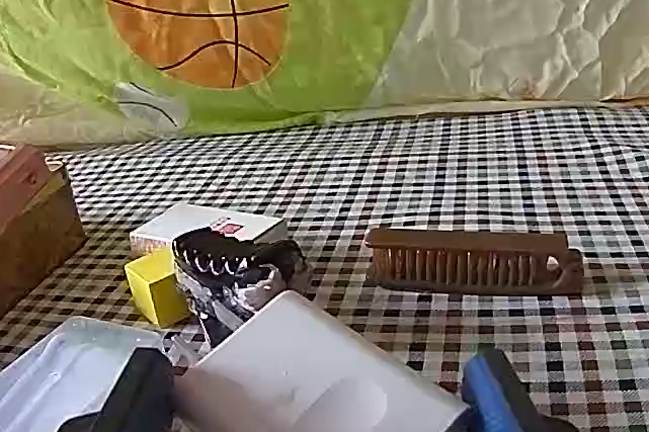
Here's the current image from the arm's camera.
> If the photo were cut along a vertical line running between the yellow face block at (153, 286) and the brown comb, which piece would hold the brown comb, the left or right one? Answer in JSON.
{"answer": "right"}
> Is the yellow face block at (153, 286) closer to the image's right edge than to its left edge? Answer in JSON.
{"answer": "no"}
> If a radar at the camera scanned the scene, which of the brown comb or the white charger would give the longer echo delay? Answer in JSON.
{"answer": "the brown comb"}
